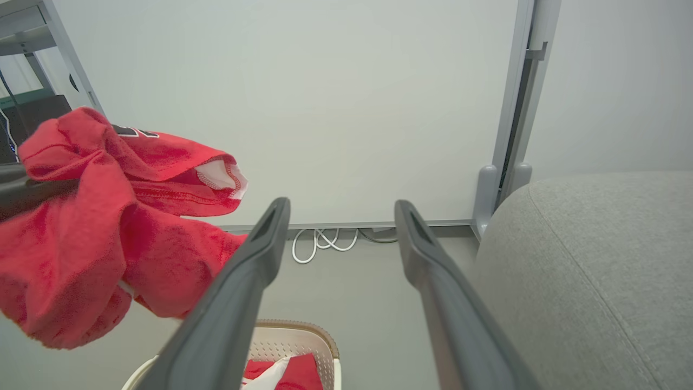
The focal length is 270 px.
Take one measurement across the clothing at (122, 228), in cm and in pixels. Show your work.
True size ≈ 13.1 cm
Endpoints: (94, 339), (147, 131)
Size in the image = √((147 - 94)² + (339 - 131)²) = 215 px
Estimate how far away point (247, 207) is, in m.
0.770
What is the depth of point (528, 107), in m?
0.553
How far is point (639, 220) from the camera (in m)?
0.257
